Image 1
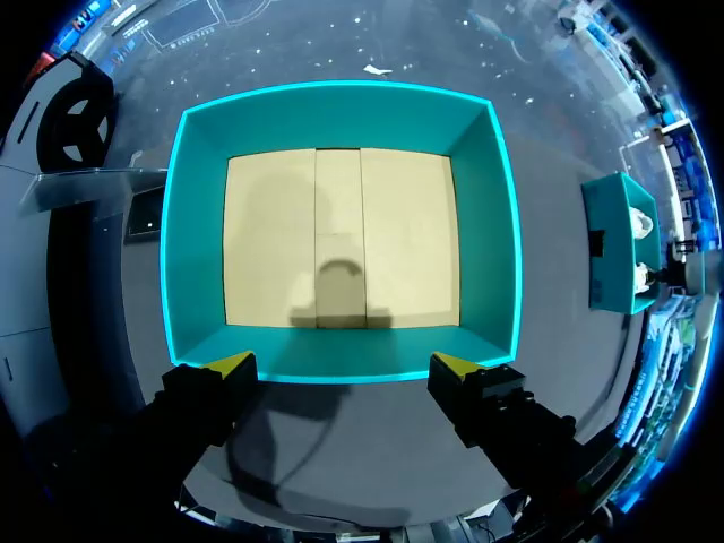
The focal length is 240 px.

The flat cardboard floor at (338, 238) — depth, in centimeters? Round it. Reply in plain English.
Estimated at 33 cm.

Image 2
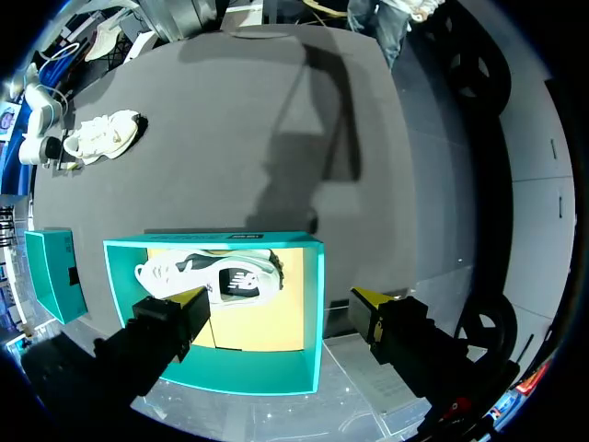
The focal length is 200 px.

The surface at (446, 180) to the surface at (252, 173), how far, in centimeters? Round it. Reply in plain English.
Around 92 cm.

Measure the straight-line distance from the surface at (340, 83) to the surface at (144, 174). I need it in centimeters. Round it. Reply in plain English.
They're about 52 cm apart.

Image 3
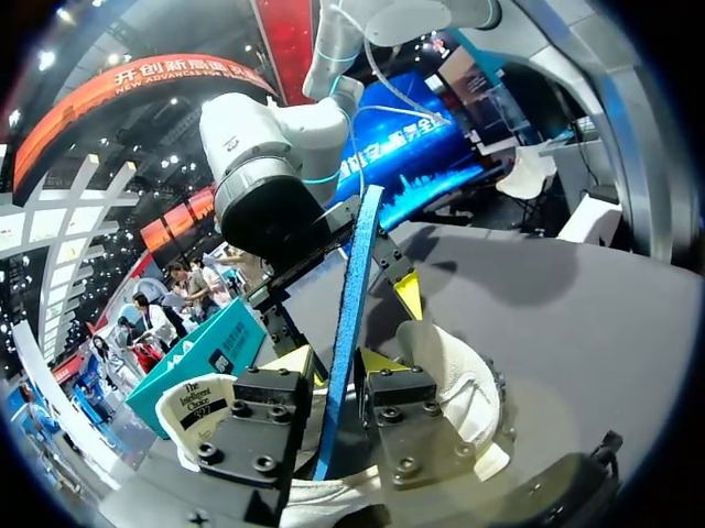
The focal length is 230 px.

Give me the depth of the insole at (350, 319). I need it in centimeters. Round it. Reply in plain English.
Around 9 cm.

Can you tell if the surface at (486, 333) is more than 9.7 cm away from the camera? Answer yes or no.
Yes

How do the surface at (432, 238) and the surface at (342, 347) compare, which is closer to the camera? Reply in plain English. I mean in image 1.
the surface at (342, 347)

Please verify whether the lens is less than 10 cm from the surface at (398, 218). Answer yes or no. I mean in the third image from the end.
No

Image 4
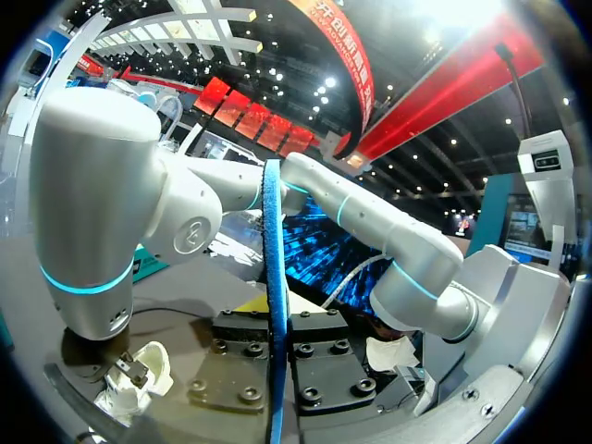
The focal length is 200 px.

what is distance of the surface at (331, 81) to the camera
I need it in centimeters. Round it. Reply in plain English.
That's 408 cm.

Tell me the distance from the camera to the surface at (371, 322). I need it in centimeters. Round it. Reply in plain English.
Close to 294 cm.

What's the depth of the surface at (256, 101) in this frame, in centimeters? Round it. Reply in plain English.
607 cm.

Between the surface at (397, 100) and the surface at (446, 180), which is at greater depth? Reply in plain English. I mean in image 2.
Looks like the surface at (446, 180).

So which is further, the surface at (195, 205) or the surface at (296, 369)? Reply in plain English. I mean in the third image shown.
That's the surface at (195, 205).

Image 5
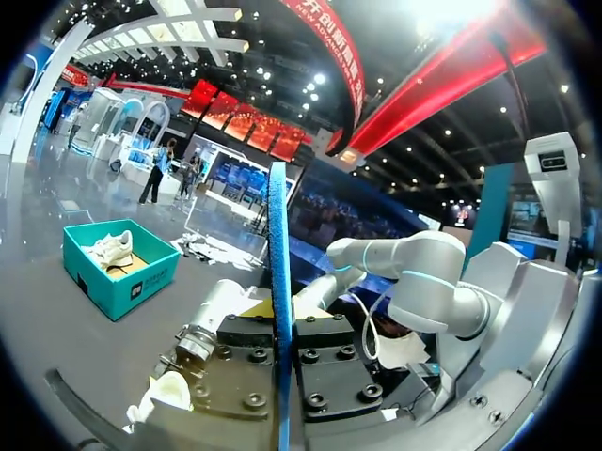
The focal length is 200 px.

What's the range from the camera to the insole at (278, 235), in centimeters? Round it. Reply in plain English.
It's 8 cm away.

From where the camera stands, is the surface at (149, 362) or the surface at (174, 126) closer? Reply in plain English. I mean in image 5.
Should be the surface at (149, 362).

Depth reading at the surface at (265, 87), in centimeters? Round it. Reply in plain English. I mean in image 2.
Maybe 37 cm.

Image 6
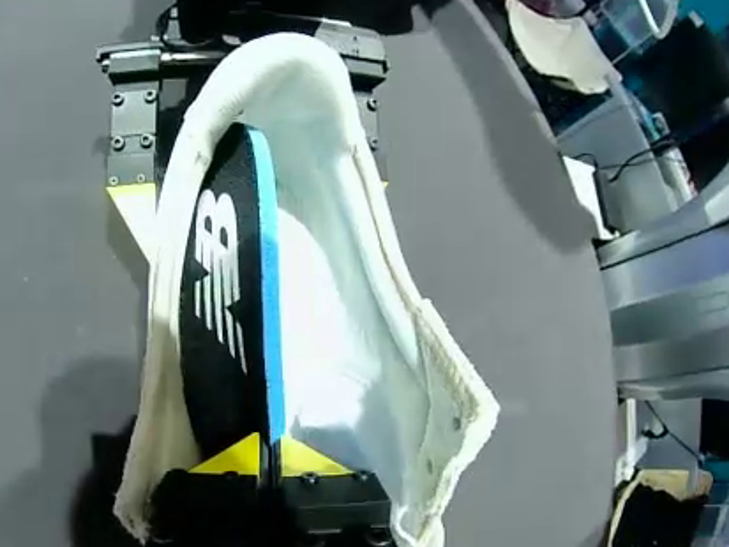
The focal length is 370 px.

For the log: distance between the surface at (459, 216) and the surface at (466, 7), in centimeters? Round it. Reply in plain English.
It's about 36 cm.

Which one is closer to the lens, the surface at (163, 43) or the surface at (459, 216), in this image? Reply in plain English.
The surface at (163, 43), I think.

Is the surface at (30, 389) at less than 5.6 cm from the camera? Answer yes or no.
No

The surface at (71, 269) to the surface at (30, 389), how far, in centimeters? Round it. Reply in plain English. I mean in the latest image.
About 7 cm, straight-line.

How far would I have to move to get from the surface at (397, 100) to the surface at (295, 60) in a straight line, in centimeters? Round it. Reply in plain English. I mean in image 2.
I get 29 cm.

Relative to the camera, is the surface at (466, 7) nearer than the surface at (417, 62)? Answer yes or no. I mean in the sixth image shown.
No

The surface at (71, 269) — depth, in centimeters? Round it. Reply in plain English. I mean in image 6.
I'd say 15 cm.

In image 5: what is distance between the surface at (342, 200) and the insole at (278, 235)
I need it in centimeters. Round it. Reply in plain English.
225 cm

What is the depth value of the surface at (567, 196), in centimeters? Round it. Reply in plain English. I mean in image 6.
About 36 cm from the camera.

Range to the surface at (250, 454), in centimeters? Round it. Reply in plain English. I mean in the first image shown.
Maybe 33 cm.

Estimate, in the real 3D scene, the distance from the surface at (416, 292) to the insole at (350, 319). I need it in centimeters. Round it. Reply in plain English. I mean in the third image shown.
roughly 8 cm

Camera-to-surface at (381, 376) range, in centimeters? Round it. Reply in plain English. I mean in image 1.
Somewhere near 20 cm.

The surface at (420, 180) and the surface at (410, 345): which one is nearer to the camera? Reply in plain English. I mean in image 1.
The surface at (410, 345), it seems.

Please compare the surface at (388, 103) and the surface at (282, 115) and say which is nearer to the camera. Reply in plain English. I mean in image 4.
The surface at (388, 103) is in front.

